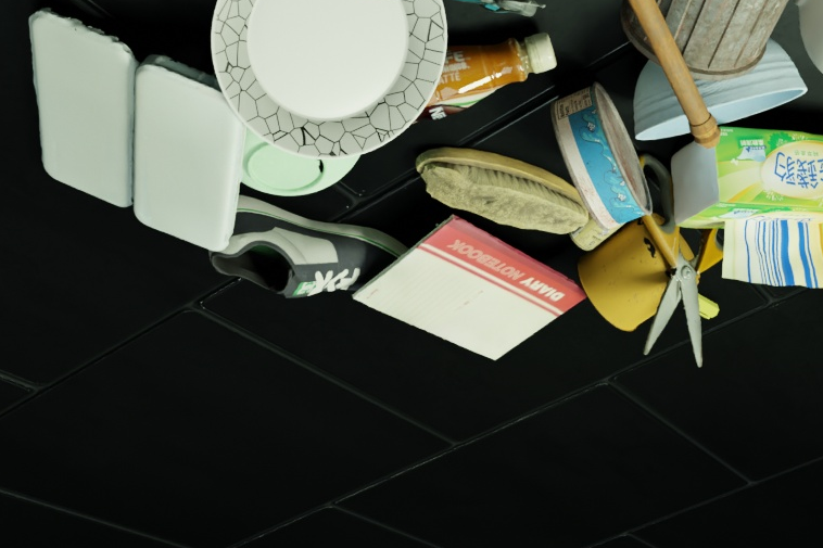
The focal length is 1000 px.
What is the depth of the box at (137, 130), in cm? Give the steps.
Endpoints: (31, 16), (221, 251)
Physical size ≈ 25.3 cm
Size in pixels = √((221 - 31)² + (251 - 16)²) = 302 px
Distance from the camera = focal length · physical size / size in pixels = 1000 · 25.3 / 302 = 83.8 cm
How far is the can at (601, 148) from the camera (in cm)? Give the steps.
Endpoints: (573, 93), (628, 221)
Physical size ≈ 12.7 cm
Size in pixels = √((628 - 573)² + (221 - 93)²) = 139 px
Distance from the camera = focal length · physical size / size in pixels = 1000 · 12.7 / 139 = 91.4 cm
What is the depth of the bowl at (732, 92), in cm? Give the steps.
Endpoints: (632, 105), (801, 76)
Physical size ≈ 14.9 cm
Size in pixels = √((801 - 632)² + (105 - 76)²) = 171 px
Distance from the camera = focal length · physical size / size in pixels = 1000 · 14.9 / 171 = 87.1 cm
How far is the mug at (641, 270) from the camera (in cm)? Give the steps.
Endpoints: (592, 304), (682, 237)
Physical size ≈ 12.3 cm
Size in pixels = √((682 - 592)² + (304 - 237)²) = 112 px
Distance from the camera = focal length · physical size / size in pixels = 1000 · 12.3 / 112 = 109.8 cm
